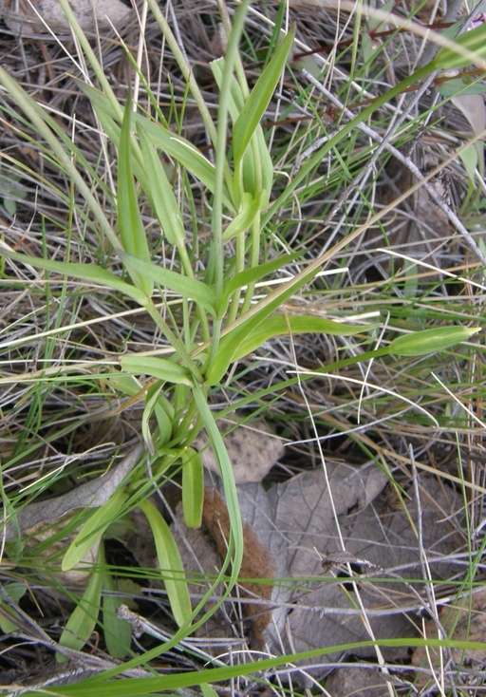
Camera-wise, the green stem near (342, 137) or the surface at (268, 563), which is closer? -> the green stem near (342, 137)
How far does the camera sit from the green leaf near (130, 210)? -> around 231 mm
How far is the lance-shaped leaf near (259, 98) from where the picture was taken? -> around 225 mm
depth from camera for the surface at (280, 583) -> around 314 mm
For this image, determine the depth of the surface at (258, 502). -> around 334 mm
